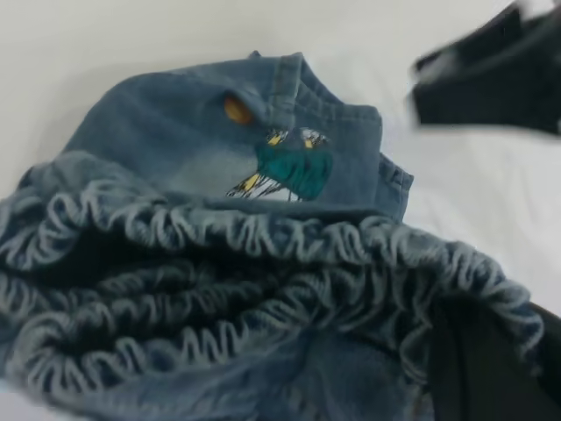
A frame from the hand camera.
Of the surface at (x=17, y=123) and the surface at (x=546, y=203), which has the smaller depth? The surface at (x=17, y=123)
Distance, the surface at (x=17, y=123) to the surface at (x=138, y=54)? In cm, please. 10.6 centimetres
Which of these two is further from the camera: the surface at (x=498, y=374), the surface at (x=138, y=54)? The surface at (x=138, y=54)
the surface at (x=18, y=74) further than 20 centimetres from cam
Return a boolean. True
